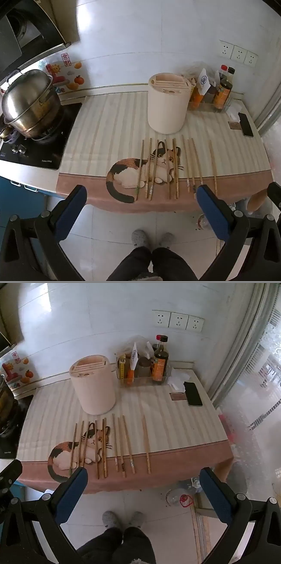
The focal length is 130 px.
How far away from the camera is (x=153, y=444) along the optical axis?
485 millimetres

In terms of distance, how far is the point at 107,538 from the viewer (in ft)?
1.846

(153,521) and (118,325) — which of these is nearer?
(118,325)

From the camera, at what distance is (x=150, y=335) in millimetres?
537

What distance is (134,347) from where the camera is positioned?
504 millimetres

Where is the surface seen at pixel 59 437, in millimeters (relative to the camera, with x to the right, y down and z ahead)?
(-345, 54, 486)

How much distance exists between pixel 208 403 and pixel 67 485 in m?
0.675

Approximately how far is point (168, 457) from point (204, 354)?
608 mm

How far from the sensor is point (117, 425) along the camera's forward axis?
52.2 centimetres

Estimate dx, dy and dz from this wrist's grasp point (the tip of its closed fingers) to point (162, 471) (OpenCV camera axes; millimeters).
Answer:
(67, 122, 306)

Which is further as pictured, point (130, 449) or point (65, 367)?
point (65, 367)

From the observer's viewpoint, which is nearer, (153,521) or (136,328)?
(136,328)

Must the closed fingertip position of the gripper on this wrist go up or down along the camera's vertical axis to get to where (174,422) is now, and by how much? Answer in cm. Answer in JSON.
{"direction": "up", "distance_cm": 4.8}

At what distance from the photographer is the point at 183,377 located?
0.671m

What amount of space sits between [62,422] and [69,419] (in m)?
0.039

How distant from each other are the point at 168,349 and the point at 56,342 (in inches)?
22.60

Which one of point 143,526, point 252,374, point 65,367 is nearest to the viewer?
point 252,374

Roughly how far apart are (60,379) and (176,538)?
154.2 cm

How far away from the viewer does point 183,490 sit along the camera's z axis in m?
0.982

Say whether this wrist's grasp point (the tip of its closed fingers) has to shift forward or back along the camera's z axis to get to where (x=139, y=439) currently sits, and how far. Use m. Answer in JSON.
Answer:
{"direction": "forward", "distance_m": 0.365}

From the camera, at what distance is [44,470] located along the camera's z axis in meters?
0.403

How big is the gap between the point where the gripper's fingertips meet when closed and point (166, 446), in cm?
36.8

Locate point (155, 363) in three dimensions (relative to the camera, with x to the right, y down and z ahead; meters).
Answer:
(0.065, -0.263, 0.544)

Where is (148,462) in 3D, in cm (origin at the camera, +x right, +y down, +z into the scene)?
(2.8, 13.4, 44.6)

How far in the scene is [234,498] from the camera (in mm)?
61

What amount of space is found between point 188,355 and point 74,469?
79.3 centimetres

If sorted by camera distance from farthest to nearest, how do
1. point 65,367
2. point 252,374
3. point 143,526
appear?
point 143,526 → point 65,367 → point 252,374
